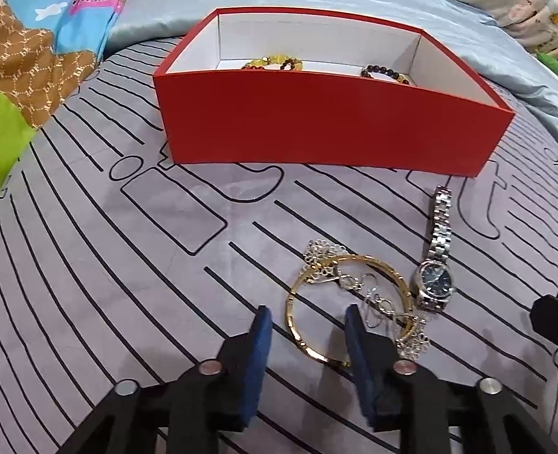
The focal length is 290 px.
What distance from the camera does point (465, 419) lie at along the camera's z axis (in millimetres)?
54

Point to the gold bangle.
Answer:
(307,336)

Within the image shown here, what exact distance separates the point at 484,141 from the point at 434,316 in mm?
127

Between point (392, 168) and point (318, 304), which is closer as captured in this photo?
point (318, 304)

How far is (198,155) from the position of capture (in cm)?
17.6

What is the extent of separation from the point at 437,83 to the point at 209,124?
0.742ft

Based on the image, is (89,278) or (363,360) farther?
(89,278)

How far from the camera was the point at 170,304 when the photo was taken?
0.424 feet

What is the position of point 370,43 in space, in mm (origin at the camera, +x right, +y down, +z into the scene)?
(96, -206, 262)

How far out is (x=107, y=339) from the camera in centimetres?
11.6

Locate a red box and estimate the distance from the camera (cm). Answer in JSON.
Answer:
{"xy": [330, 129], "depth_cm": 16.1}

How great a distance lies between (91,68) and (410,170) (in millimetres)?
428

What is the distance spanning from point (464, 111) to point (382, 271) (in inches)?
4.37

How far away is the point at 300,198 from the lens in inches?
6.61

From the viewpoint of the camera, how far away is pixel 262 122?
0.157 meters

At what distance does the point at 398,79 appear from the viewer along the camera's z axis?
27.3cm

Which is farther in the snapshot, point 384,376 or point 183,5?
point 183,5

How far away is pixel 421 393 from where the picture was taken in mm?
60

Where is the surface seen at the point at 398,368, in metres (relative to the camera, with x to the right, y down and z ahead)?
(0.034, 0.041, 0.071)
